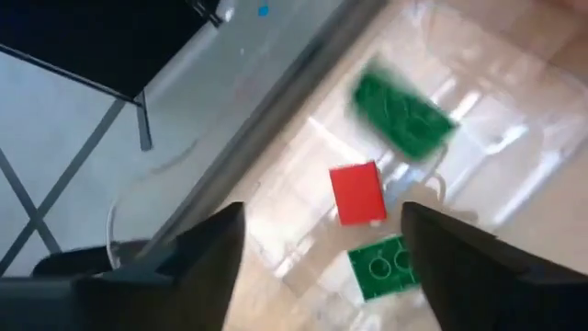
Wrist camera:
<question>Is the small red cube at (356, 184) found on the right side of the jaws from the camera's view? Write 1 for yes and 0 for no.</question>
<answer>1</answer>
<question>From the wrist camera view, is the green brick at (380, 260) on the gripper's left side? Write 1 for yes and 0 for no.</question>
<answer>0</answer>
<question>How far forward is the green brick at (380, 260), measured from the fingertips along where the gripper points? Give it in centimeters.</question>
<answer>I'd say 5.3 centimeters.</answer>
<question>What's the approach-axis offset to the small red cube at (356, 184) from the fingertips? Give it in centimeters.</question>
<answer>That'd be 7.9 centimeters.</answer>
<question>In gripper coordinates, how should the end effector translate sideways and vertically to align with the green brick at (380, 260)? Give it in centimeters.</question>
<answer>The gripper should go 4.1 centimeters to the right and 5.8 centimeters down.</answer>
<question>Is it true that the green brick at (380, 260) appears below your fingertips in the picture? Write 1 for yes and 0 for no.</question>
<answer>1.</answer>
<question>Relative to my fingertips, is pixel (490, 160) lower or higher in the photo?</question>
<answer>In the photo, pixel (490, 160) appears higher than the fingertips.</answer>
